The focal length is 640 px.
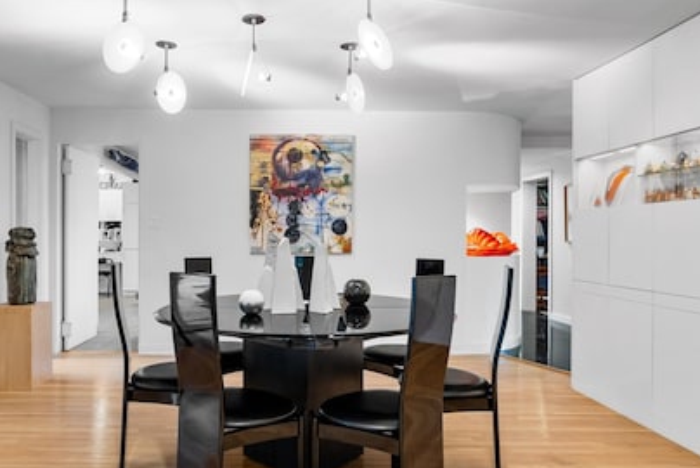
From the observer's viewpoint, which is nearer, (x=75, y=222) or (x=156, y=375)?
(x=156, y=375)

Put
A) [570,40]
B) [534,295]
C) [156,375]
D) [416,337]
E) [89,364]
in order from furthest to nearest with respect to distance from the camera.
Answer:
[534,295] > [89,364] > [570,40] > [156,375] > [416,337]

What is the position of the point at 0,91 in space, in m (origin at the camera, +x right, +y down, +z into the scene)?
(-2.76, -1.13, 4.87)

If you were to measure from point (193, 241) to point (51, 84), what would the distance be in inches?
72.9

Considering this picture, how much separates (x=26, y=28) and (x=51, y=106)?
2.47 meters

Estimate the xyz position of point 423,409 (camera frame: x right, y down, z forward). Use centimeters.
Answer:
(26, 63, 228)

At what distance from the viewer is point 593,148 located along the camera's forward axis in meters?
4.69

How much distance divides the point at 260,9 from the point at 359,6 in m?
0.53

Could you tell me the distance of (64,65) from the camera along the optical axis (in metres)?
4.40

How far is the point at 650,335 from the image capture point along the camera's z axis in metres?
3.95

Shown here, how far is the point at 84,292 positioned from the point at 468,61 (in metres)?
4.61

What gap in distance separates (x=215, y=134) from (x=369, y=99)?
4.93 ft

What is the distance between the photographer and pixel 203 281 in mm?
2220

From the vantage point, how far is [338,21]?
3609 mm

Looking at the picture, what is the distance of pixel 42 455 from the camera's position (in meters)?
3.21

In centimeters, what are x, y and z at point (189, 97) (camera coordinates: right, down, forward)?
(-141, -119, 552)

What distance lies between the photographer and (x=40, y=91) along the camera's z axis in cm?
520

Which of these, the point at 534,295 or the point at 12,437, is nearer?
the point at 12,437

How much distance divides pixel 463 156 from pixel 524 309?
4.18 meters

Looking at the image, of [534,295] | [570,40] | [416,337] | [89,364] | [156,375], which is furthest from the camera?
[534,295]

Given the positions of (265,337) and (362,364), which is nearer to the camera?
(265,337)

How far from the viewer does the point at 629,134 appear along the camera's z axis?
425 centimetres

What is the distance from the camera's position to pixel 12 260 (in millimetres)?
4621
